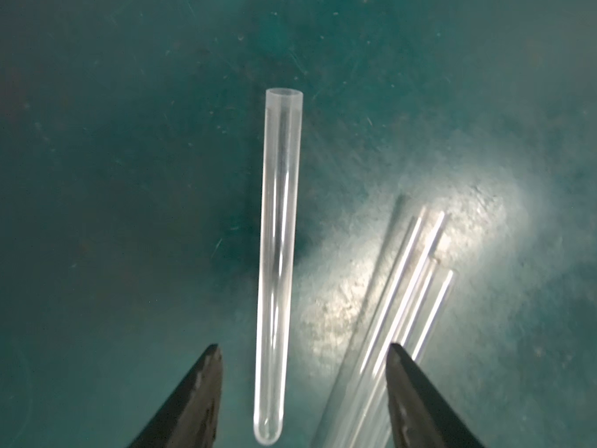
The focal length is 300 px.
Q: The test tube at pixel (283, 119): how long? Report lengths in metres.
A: 0.163m
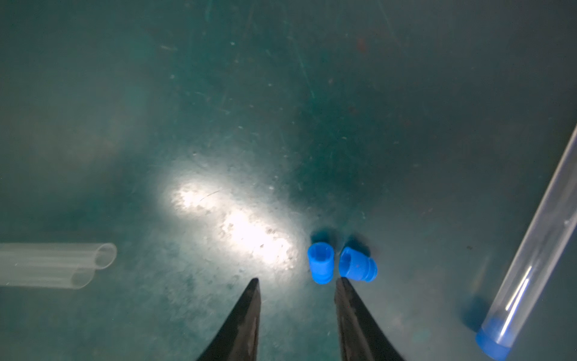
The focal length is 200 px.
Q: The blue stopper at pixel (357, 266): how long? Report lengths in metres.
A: 0.025m
